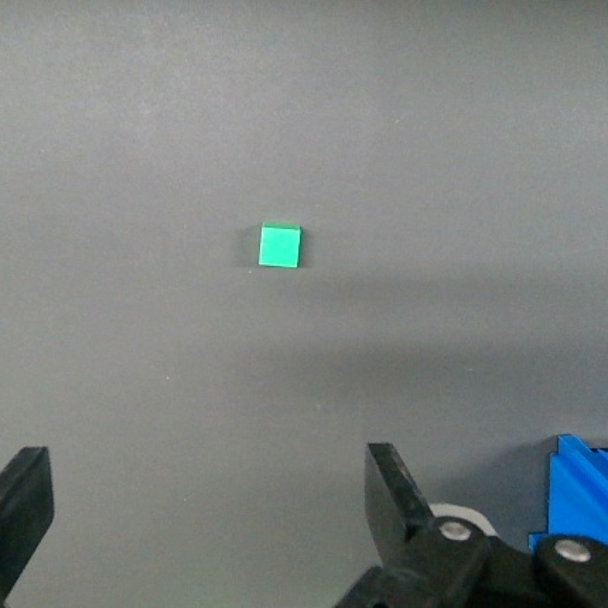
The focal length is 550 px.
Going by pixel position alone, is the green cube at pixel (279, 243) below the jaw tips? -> No.
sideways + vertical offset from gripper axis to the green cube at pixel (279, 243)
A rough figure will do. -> It's 4 cm right and 6 cm up.
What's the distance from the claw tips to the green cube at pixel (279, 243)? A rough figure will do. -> Distance is 35 cm.
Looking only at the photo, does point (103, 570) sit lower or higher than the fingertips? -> In the photo, point (103, 570) appears lower than the fingertips.
